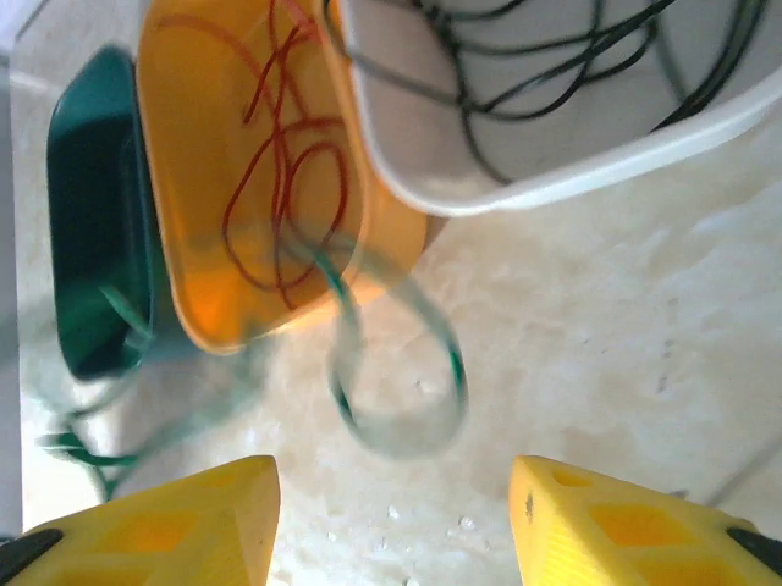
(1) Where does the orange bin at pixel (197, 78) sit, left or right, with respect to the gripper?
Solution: Left
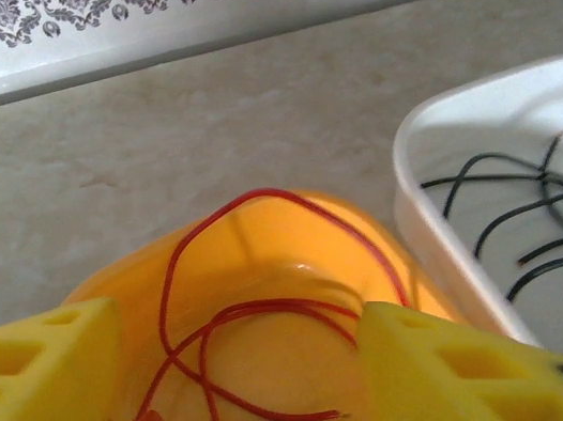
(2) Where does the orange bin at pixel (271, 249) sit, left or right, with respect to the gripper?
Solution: Right
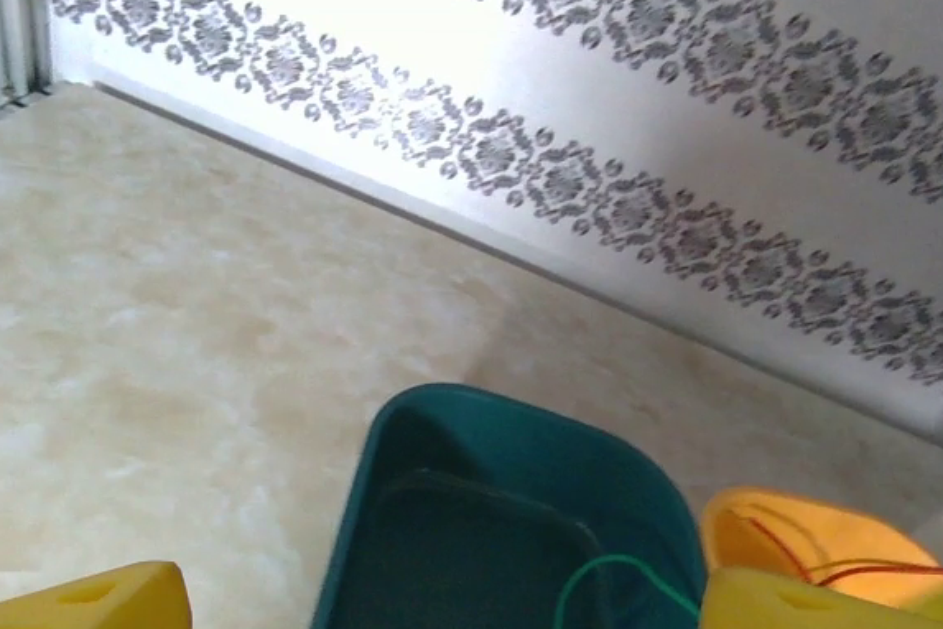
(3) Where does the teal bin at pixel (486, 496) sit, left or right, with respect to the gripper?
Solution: Right
